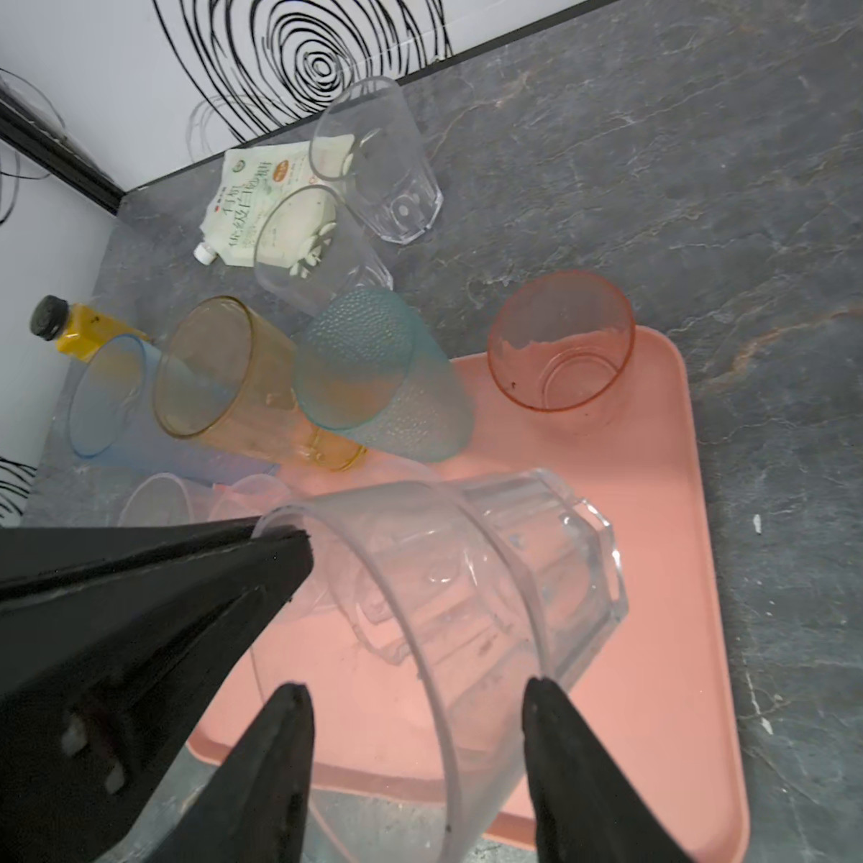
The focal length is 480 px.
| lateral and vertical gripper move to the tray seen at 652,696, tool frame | Right 12.6 cm, then down 14.2 cm. |
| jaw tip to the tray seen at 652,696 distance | 21.6 cm. |
